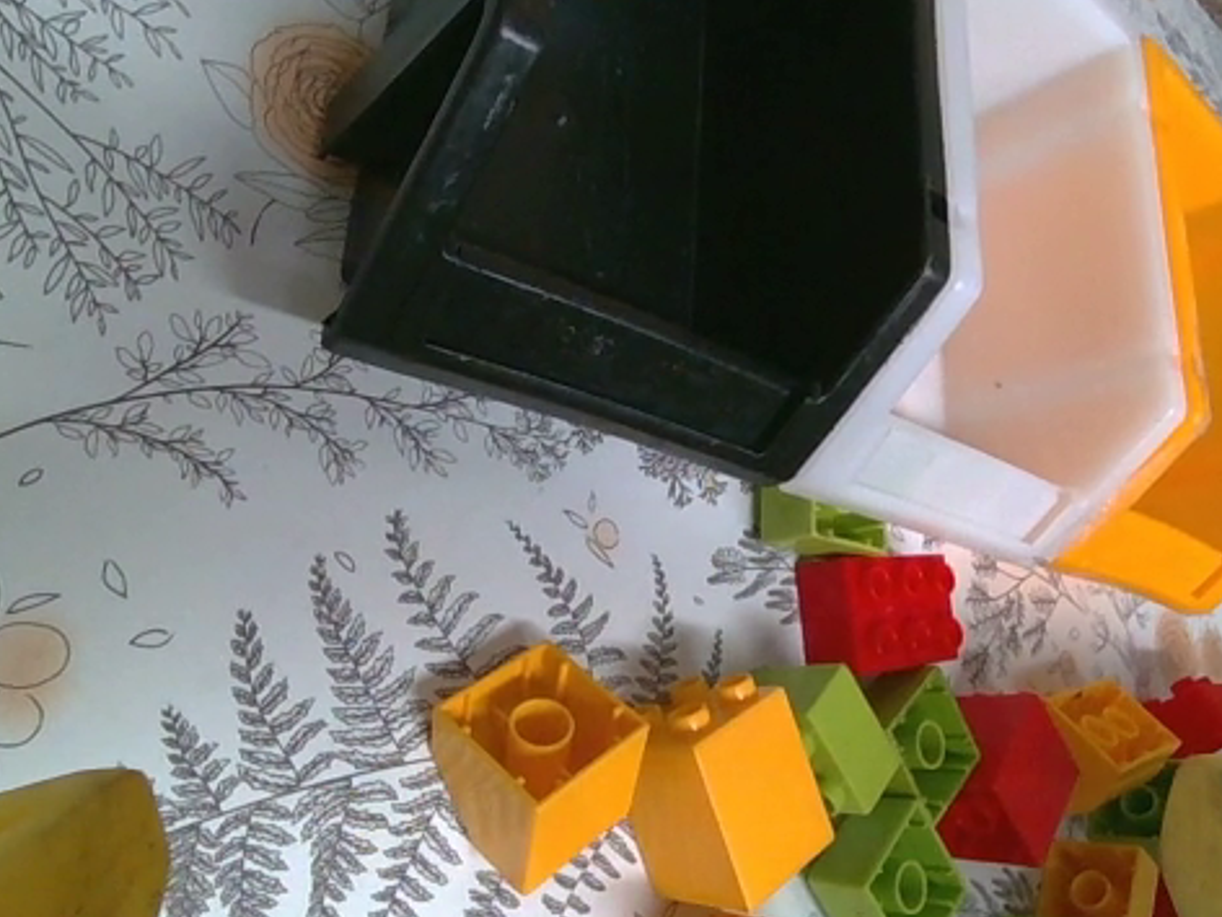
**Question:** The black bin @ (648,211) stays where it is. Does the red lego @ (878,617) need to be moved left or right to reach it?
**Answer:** left

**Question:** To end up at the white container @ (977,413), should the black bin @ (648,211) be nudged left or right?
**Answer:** right

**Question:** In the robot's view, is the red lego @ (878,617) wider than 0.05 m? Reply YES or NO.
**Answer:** NO

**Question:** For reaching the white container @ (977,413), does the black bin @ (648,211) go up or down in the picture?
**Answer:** down

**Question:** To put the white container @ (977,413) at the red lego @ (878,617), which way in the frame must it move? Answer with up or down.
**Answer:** down

